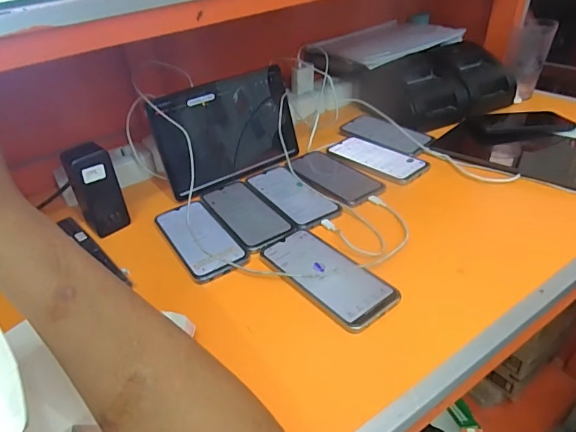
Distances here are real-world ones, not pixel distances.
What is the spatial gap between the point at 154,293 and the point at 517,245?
451 mm

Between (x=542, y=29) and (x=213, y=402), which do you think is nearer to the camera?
(x=213, y=402)

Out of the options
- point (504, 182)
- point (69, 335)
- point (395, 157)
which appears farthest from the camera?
point (395, 157)

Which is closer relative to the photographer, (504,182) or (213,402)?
(213,402)

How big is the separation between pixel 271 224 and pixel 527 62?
67.7 centimetres

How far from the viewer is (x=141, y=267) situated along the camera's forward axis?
0.542 metres

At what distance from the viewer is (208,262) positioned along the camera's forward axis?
21.20 inches

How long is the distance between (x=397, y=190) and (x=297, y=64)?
0.406 metres

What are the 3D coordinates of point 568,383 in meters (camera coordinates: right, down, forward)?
(0.642, 0.385, 1.019)

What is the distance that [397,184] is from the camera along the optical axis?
0.671 m

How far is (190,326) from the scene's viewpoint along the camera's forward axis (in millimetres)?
433

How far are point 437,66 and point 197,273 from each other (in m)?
0.669

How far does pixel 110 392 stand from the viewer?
0.227 metres

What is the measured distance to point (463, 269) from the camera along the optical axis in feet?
1.690

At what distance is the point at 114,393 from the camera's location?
22.7cm

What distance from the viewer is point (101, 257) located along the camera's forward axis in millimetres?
547

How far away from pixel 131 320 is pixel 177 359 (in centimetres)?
3.7

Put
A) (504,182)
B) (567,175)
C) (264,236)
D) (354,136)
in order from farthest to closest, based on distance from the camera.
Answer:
(567,175), (354,136), (504,182), (264,236)

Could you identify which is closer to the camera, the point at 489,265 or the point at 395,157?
the point at 489,265

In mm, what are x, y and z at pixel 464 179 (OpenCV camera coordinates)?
(270, -57, 670)

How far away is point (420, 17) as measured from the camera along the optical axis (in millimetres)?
1084

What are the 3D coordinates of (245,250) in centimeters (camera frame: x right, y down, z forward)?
(-5.7, 4.6, 55.6)

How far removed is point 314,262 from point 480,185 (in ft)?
0.997
